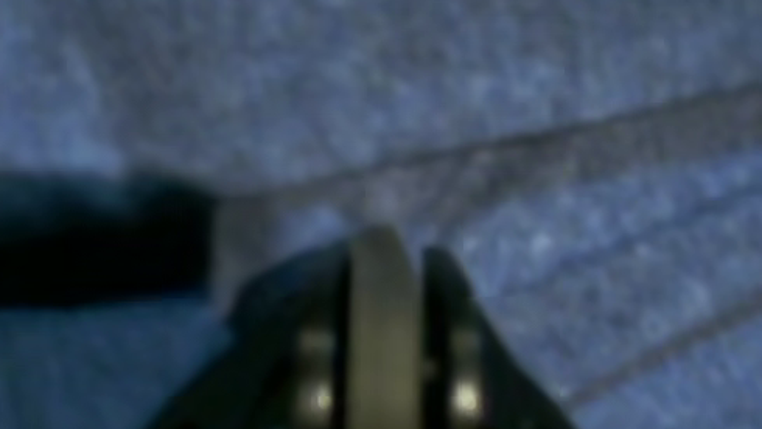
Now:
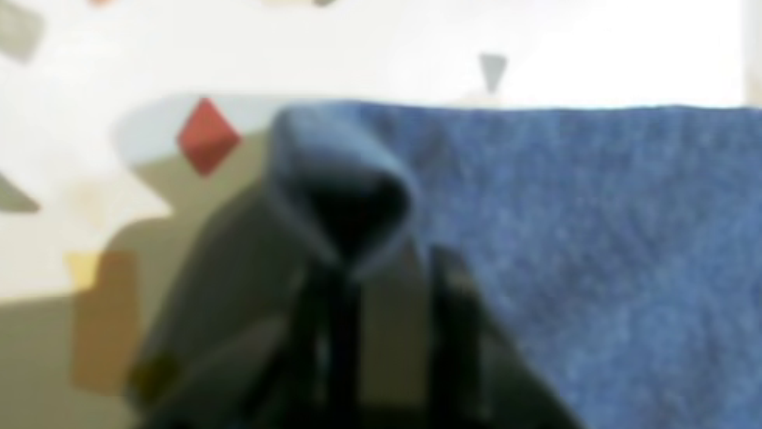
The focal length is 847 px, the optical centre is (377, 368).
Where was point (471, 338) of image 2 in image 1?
on the gripper
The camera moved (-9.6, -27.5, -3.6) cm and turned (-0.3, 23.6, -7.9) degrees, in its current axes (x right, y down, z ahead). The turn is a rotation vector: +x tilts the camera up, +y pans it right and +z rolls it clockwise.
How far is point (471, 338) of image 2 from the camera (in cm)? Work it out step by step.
Same point in image 1: it moves with the camera, so can't triangulate
Depth ≈ 9.9 cm
